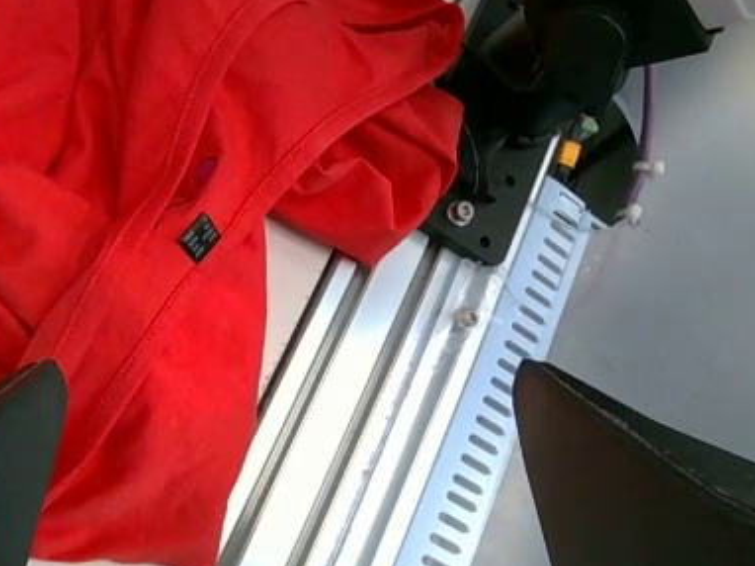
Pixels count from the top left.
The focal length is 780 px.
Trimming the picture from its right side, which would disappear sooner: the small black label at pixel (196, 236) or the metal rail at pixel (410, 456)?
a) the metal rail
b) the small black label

a) the metal rail

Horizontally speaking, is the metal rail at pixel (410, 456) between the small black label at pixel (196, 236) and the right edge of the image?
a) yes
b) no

a) yes

